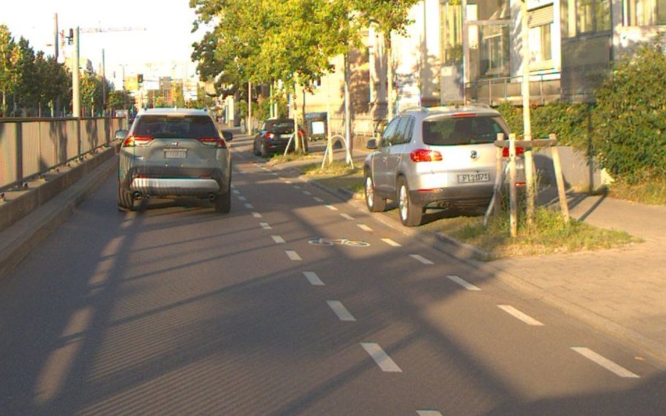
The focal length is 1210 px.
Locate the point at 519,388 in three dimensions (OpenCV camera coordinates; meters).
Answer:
(1.08, 1.00, 7.32)

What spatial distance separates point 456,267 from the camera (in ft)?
43.6

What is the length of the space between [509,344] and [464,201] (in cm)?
900

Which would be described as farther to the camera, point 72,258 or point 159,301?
point 72,258

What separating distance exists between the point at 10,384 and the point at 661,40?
55.2ft

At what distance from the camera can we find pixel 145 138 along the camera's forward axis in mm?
18492

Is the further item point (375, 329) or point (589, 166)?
point (589, 166)

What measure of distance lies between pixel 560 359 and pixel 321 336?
1623 mm

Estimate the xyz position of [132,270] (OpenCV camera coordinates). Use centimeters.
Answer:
(-202, 61, 1217)

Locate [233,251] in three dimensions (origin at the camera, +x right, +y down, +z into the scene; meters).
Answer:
(-1.16, 0.48, 14.03)

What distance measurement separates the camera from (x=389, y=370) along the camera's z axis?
765 centimetres

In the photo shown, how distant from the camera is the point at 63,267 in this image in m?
12.2

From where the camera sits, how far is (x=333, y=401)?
6.82m

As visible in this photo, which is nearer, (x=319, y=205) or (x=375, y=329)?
(x=375, y=329)

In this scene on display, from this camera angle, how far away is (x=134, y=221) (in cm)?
1794

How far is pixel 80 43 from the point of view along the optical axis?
2804 centimetres

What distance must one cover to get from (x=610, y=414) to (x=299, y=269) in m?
6.02

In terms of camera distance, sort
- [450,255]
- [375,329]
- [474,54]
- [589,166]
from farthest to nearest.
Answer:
1. [474,54]
2. [589,166]
3. [450,255]
4. [375,329]

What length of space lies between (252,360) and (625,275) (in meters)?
5.16

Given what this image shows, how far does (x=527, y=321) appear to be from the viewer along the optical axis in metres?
9.94

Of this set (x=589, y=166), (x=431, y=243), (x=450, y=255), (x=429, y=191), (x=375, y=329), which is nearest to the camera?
(x=375, y=329)

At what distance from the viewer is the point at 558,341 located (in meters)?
9.02

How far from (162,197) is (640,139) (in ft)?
25.0
